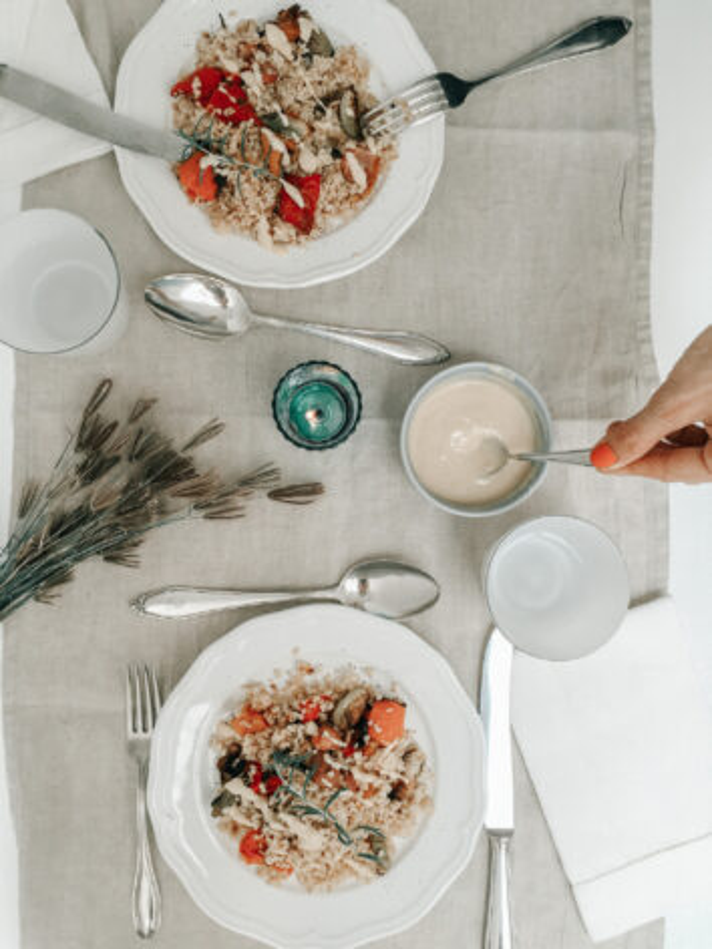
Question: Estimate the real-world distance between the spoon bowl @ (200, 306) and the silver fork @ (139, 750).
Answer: About 29.3 cm.

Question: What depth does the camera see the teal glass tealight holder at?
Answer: About 75.7 cm.

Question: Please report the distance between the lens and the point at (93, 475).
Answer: About 73.9 cm.

